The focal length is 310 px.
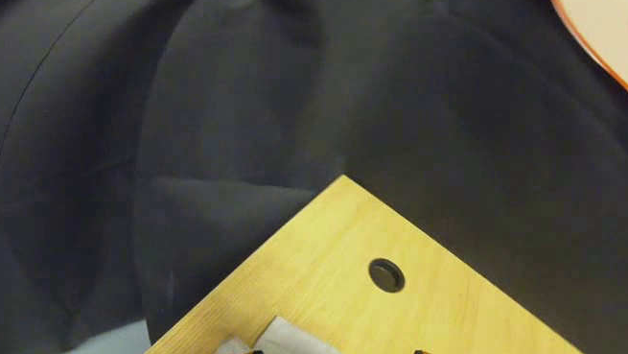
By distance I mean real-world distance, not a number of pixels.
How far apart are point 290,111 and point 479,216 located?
0.31 m

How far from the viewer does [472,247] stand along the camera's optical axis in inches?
16.39

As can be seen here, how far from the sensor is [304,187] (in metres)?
0.50

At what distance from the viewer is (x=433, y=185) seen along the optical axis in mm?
405

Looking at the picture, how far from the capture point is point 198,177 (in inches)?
16.99

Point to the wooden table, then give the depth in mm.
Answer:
[341,253], 360 mm

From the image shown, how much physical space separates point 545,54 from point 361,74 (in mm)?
221

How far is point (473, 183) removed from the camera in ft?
1.21

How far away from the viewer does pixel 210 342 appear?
209 mm

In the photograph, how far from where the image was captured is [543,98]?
0.876ft

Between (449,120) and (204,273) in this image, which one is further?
(204,273)

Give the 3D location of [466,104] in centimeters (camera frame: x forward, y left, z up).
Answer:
(32.4, -17.5, 10.6)

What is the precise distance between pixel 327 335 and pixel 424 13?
1.309ft

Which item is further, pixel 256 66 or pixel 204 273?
pixel 204 273

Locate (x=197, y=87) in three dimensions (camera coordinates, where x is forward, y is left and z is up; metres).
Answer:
(0.355, 0.146, 0.132)

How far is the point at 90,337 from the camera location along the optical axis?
546 millimetres

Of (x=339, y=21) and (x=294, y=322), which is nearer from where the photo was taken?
(x=294, y=322)

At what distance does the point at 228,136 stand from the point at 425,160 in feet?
0.88
